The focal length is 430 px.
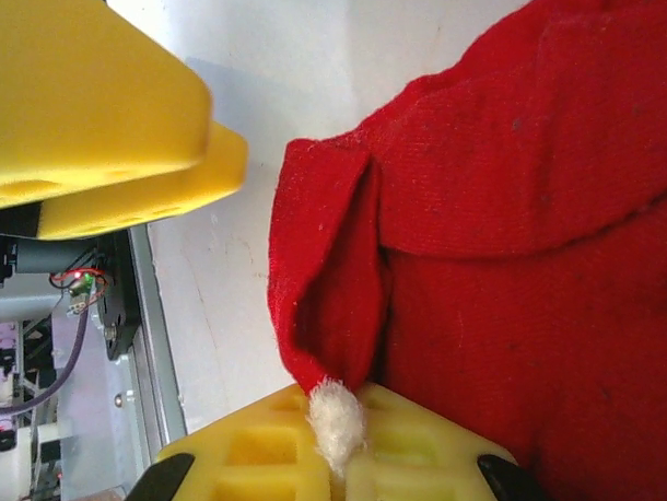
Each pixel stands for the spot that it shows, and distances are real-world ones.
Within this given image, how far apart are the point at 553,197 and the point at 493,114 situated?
1.7cm

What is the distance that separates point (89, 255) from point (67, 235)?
0.225 meters

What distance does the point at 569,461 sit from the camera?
6.2 cm

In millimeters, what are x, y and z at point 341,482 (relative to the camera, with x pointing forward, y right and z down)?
(59, 1, 32)

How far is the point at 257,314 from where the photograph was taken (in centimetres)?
15.1

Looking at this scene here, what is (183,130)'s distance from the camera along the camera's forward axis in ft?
0.234

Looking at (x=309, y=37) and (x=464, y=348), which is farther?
(x=309, y=37)

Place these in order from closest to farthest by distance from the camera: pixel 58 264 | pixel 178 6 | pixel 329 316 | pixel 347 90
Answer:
pixel 329 316 → pixel 347 90 → pixel 178 6 → pixel 58 264

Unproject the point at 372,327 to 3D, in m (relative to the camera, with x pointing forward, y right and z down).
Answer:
(0.082, 0.007, 0.015)

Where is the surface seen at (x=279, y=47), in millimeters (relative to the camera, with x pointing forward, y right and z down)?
(141, -18, -67)

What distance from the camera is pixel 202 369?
0.631 ft

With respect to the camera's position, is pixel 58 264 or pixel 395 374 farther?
pixel 58 264

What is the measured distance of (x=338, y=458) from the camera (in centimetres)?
6.4

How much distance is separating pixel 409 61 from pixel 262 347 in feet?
0.330

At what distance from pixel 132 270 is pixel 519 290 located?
0.283m

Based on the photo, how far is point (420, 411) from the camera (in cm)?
7.6

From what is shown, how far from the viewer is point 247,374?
0.515ft

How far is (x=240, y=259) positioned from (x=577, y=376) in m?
0.124

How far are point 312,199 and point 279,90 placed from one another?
67mm

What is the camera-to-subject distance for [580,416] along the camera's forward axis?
0.061 meters

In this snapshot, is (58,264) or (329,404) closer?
(329,404)

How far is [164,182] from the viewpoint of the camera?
4.69 inches

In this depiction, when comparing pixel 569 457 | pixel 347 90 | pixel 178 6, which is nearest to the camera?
pixel 569 457
